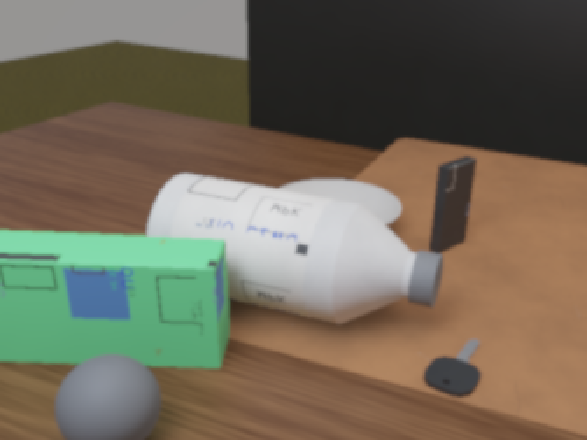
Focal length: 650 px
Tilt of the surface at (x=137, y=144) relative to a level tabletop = 0°
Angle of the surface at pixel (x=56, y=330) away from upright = 0°
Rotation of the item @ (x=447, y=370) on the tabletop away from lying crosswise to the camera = 55°
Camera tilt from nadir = 66°
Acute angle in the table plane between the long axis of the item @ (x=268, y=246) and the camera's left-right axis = 23°
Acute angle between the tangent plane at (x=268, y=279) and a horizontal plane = 89°
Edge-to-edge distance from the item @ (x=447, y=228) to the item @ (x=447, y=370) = 10.8 centimeters
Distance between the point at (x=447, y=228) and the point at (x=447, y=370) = 14.6 centimeters
